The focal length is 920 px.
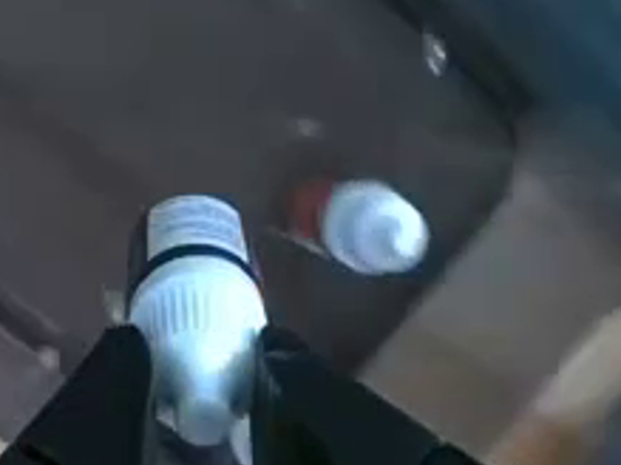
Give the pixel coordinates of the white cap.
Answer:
(188,361)

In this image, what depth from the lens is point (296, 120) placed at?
221 mm

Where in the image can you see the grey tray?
[46,7]

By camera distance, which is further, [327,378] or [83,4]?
[83,4]

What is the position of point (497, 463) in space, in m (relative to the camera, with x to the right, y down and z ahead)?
(0.046, 0.059, 0.250)

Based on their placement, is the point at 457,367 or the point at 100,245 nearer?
the point at 100,245

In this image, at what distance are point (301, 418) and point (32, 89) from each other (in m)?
0.142

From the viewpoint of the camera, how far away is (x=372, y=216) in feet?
0.606

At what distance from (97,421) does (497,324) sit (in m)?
0.179

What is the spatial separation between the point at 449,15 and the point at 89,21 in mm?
87

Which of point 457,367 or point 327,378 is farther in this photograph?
point 457,367

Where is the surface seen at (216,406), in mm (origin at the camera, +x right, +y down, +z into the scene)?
(-11, 20, 104)

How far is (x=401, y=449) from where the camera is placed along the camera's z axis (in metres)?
0.077

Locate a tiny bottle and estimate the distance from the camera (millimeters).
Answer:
(197, 307), 109 millimeters

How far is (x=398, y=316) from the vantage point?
0.236m

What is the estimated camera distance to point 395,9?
22.6 cm

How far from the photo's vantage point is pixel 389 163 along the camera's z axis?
0.230 m

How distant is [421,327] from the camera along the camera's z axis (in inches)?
9.38

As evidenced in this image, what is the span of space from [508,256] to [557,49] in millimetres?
52

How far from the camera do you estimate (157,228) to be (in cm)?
12.9
